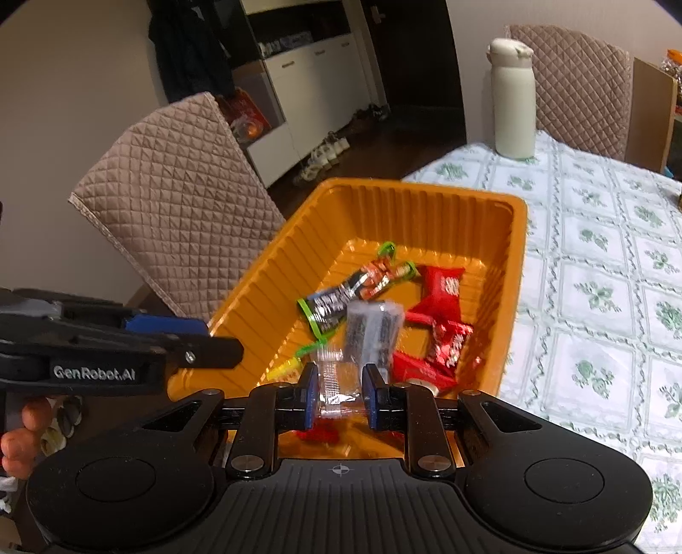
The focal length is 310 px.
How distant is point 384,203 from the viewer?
313 mm

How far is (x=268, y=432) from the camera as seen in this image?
0.068 m

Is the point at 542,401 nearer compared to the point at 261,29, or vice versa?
the point at 542,401

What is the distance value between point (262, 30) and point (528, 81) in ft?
6.963

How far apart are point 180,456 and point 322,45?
2.710 metres

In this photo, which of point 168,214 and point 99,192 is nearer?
point 99,192

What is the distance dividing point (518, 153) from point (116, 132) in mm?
1906

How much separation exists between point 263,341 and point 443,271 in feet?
0.553

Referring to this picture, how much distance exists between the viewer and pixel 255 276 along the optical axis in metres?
0.267

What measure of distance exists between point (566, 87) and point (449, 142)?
1.441 m

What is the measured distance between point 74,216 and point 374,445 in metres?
1.887

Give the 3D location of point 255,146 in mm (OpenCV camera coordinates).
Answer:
(-529, -923, 1788)

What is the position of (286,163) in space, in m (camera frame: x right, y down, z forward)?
(-0.375, -0.906, 2.039)

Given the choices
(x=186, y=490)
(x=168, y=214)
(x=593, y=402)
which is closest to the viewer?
(x=186, y=490)

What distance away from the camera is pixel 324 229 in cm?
32.7

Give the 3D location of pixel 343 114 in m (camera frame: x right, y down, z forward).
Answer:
(0.021, -1.518, 2.380)

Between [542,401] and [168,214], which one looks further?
[168,214]

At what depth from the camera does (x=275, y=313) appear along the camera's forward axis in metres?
0.284

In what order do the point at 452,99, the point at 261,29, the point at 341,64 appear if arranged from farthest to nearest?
the point at 452,99 > the point at 341,64 > the point at 261,29

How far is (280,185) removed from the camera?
209.3 cm

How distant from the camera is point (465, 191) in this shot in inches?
10.55

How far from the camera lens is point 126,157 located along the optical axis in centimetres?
53.3

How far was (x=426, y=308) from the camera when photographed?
0.254m
